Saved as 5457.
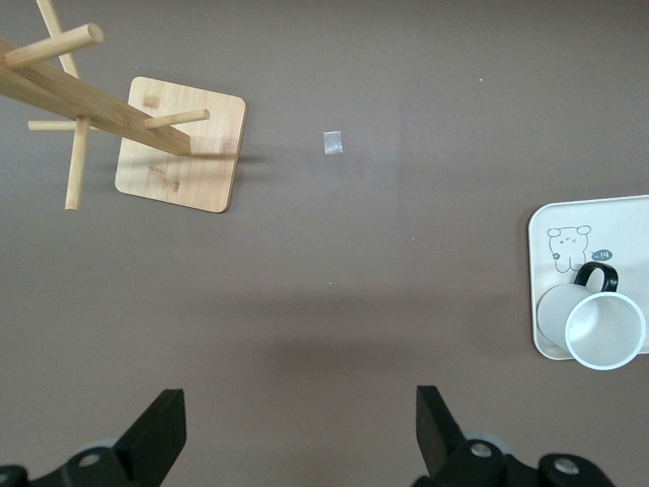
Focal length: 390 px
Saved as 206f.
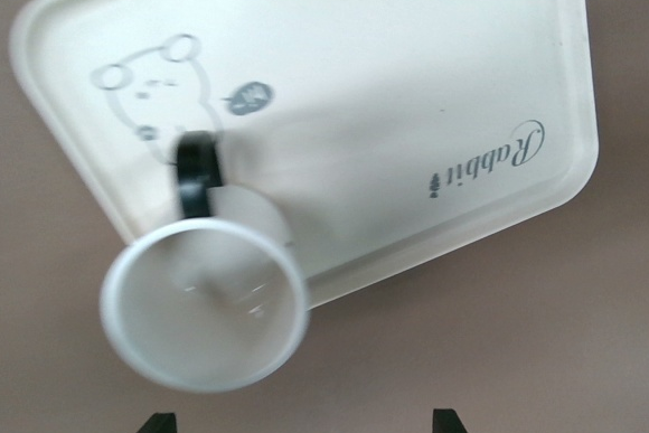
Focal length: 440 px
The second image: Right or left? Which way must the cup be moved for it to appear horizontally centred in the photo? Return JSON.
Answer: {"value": "right"}
